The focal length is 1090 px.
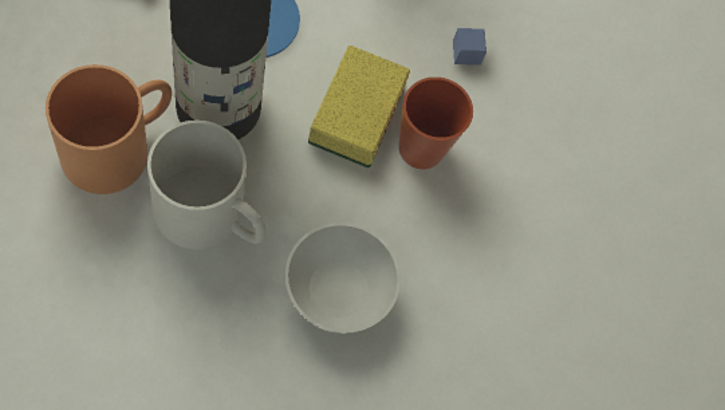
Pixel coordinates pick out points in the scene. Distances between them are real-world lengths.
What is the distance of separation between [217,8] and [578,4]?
497 millimetres

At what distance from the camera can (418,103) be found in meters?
1.091

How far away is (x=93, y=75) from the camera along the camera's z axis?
101.6 cm

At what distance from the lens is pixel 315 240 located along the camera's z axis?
1.045 metres

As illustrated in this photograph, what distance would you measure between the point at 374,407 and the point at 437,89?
314mm

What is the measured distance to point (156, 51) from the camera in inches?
44.59

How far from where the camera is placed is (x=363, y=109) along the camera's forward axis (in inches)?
43.20

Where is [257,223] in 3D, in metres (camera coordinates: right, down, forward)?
(-0.095, 0.016, 0.988)

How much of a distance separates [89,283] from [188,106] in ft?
0.638

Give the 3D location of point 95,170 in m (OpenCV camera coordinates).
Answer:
(-0.250, -0.032, 1.013)

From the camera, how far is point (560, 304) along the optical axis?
3.555ft

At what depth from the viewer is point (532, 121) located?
1159mm

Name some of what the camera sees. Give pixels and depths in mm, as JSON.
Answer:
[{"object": "sponge", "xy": [358, 106], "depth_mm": 1098}, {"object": "cube", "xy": [469, 46], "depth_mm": 1150}, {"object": "bottle", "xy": [220, 22], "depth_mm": 890}, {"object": "mug", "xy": [102, 119], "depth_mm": 1091}]

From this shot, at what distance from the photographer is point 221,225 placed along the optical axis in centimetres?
101.6

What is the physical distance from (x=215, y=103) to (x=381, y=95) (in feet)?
0.587
